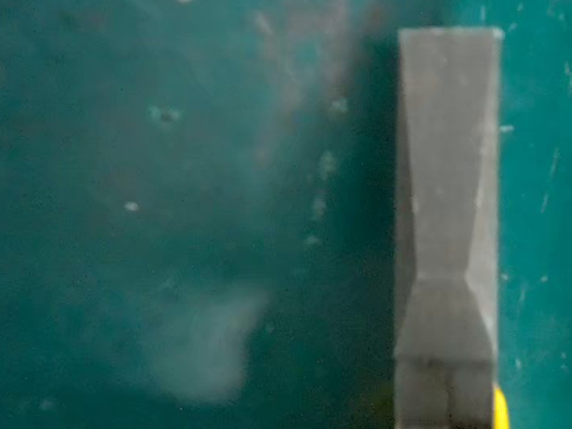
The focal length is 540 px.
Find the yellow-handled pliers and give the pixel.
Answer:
(447, 184)

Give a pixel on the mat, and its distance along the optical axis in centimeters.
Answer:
(34, 83), 6.5 centimeters

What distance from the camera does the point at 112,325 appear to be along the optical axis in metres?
0.073

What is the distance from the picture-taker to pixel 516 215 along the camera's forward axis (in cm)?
9.0

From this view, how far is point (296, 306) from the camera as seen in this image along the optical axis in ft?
0.261

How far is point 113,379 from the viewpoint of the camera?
0.075 meters

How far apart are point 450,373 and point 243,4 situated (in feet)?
0.161

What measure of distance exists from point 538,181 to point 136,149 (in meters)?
0.064

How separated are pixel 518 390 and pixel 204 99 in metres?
0.078

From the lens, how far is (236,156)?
72 millimetres

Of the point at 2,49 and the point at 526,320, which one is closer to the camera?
the point at 2,49

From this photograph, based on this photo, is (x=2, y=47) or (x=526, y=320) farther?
(x=526, y=320)

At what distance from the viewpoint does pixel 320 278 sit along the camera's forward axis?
8.0cm

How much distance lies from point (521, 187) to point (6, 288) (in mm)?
72

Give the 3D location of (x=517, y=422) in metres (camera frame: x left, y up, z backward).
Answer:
(-0.047, -0.041, -0.103)

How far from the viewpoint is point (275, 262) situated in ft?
0.253

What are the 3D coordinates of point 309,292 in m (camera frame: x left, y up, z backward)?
(-0.004, -0.010, -0.080)

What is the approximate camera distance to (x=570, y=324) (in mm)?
102
